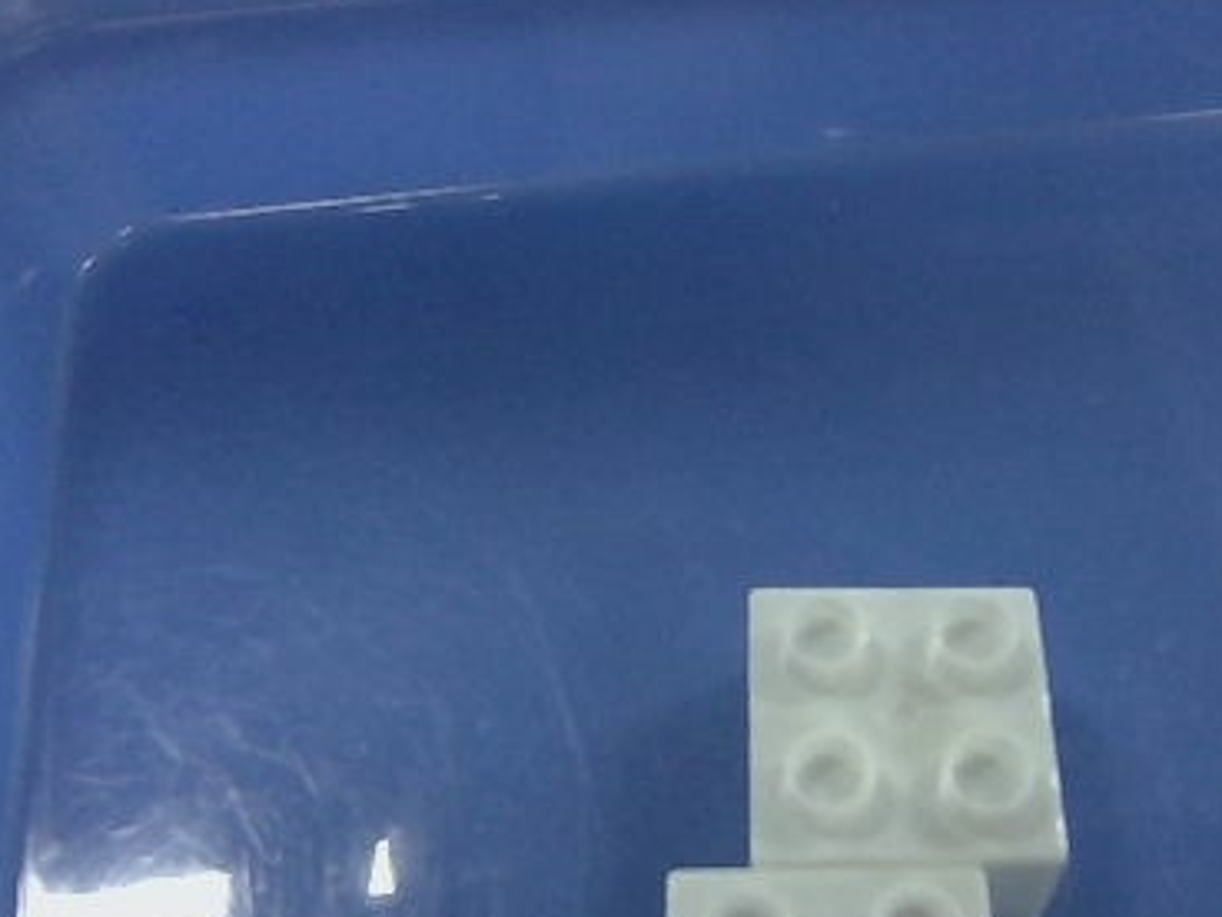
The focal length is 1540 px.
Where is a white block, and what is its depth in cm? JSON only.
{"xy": [898, 699], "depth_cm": 16.5}
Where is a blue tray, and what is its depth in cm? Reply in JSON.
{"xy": [317, 363], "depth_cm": 21.5}
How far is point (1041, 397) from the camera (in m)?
0.212
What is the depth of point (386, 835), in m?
0.177
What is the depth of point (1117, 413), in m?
0.210
